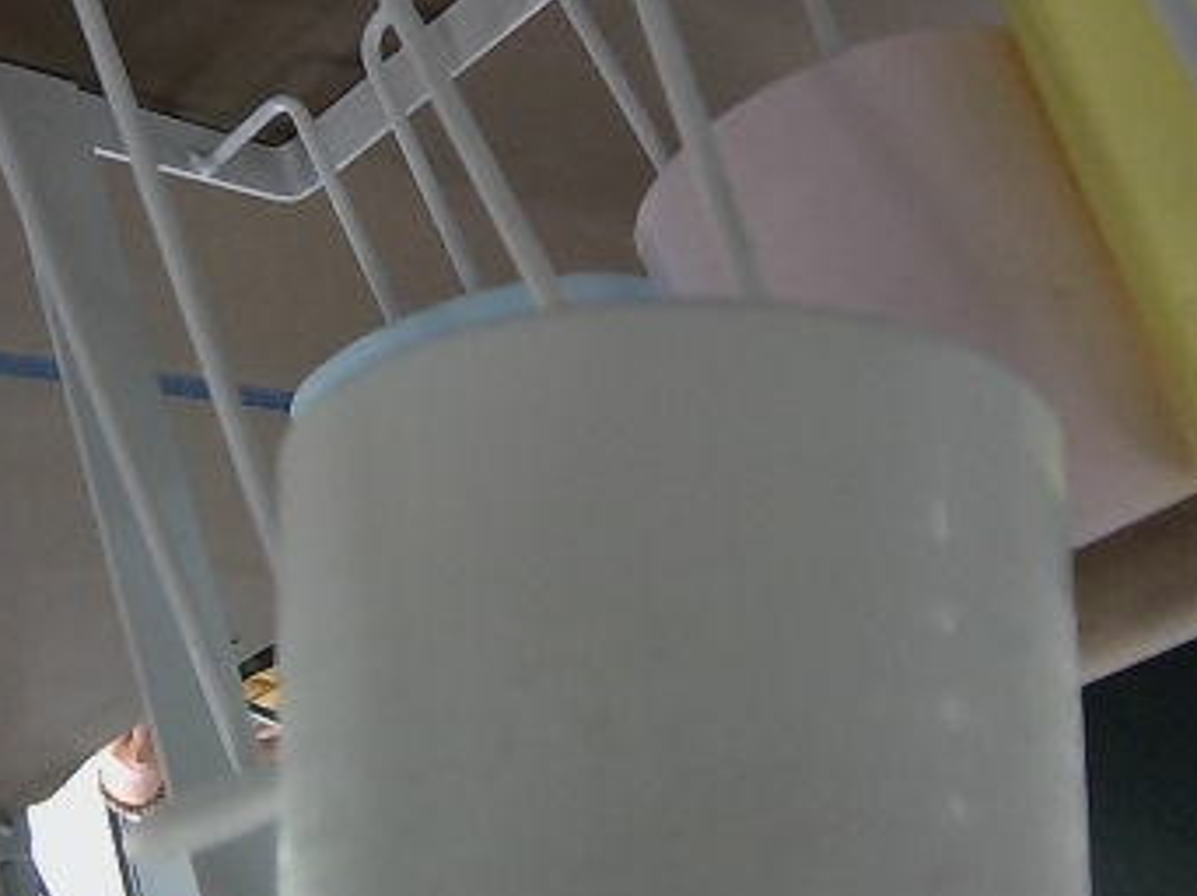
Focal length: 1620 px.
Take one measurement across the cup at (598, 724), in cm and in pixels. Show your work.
True size ≈ 5.7 cm
Edges: (288, 724), (1079, 724)
Size in pixels = 1079 − 288 = 791 px
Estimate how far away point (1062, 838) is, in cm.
11.3
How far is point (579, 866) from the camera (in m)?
0.10
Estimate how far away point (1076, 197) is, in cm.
22.6
